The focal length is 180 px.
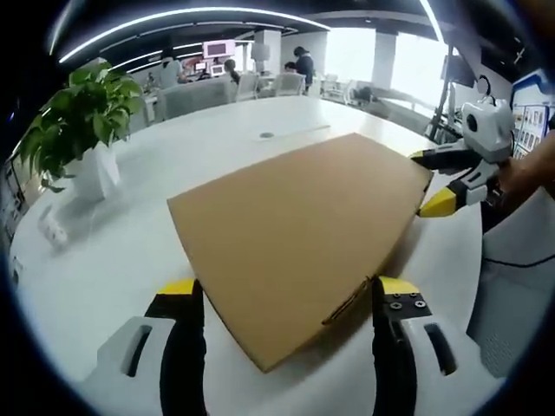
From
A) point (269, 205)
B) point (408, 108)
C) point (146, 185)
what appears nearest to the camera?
point (269, 205)

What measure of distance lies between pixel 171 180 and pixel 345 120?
65.5 cm

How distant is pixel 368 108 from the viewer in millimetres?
3816

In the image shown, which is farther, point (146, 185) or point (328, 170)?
point (146, 185)

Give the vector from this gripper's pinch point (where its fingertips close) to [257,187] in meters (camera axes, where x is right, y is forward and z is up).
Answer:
(-0.021, 0.030, 0.062)

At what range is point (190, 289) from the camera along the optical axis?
9.0 centimetres

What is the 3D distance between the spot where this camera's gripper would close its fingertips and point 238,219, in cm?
4.8

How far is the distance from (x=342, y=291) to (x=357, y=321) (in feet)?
0.345

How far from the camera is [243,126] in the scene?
566 mm

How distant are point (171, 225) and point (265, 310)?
0.741ft

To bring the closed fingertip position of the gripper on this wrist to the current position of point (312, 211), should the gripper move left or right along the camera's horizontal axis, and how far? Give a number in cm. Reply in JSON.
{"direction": "right", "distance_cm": 2.3}

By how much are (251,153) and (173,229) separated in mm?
247

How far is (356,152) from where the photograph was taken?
0.213 meters

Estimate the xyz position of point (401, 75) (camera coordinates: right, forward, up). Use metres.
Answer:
(2.955, 3.176, 3.203)

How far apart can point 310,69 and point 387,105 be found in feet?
5.651

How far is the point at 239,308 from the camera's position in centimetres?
8.0

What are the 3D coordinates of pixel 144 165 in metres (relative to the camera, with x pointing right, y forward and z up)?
(-0.374, 0.377, 0.094)

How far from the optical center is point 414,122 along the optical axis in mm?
1638

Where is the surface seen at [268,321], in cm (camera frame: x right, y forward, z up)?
(-0.8, 7.6, -5.8)

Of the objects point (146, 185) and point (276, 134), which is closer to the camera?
point (146, 185)

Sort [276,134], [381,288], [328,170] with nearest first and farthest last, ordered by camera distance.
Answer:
1. [381,288]
2. [328,170]
3. [276,134]

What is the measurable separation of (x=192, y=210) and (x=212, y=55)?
354.0 cm

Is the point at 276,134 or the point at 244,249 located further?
the point at 276,134

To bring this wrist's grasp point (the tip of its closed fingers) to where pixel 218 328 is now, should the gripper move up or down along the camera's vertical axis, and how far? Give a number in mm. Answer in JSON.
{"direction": "down", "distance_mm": 75}

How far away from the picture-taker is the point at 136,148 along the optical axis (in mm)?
478

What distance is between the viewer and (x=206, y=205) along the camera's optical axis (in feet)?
0.446

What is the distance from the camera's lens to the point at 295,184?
15.9cm
